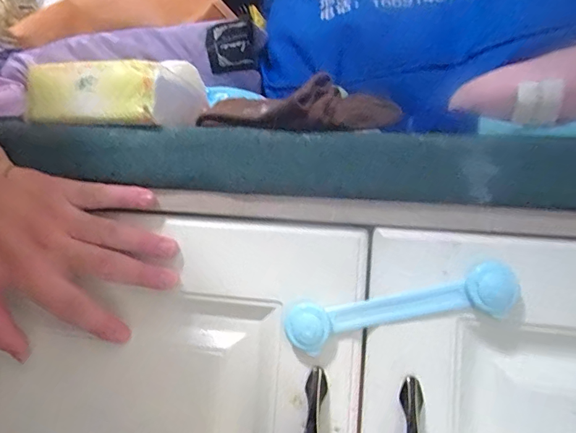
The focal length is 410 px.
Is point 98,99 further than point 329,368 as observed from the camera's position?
Yes

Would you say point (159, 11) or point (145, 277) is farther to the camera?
point (159, 11)

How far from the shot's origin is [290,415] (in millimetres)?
300

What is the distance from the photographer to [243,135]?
32.0cm

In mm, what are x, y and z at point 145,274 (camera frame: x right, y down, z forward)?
(-110, 45, 316)

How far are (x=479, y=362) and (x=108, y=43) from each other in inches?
21.90

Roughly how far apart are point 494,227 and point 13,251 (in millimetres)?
342

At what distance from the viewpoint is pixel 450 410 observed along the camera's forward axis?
0.291m

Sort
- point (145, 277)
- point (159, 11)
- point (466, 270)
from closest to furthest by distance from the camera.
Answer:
point (466, 270)
point (145, 277)
point (159, 11)

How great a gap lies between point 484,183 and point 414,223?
0.055 m

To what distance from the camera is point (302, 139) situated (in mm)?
309

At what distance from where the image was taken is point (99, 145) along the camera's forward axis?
333mm

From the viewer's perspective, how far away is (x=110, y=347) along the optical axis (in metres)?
0.328

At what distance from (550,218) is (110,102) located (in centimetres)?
33.9

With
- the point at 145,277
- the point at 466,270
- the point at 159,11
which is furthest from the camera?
the point at 159,11

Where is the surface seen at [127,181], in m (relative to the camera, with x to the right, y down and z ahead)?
(-0.127, -0.028, 0.327)

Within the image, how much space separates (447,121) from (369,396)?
0.698 ft

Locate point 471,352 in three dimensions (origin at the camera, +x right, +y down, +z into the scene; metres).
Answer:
(0.128, 0.095, 0.287)

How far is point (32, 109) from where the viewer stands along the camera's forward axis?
34.4 centimetres

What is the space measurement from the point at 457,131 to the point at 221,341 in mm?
236

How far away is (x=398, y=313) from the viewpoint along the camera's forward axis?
0.291 metres

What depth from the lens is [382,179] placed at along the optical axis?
29.9 cm
